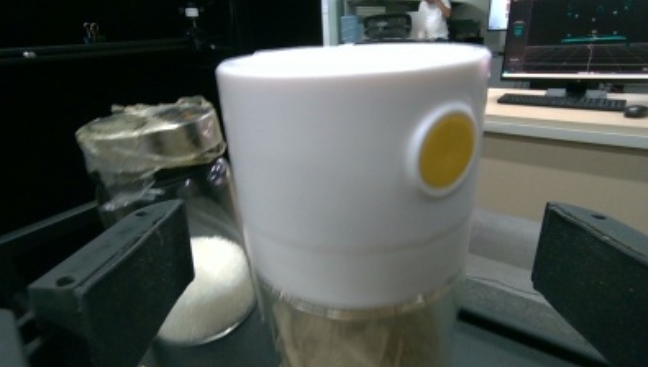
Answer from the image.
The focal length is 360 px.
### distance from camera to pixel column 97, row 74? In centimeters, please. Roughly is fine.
109 centimeters

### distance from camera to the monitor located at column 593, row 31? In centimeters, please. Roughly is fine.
141 centimeters

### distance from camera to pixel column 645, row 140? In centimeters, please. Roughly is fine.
109 centimeters

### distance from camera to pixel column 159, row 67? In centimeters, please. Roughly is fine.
124 centimeters

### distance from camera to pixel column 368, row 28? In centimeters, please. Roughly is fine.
233 centimeters

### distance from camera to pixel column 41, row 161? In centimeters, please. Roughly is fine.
103 centimeters

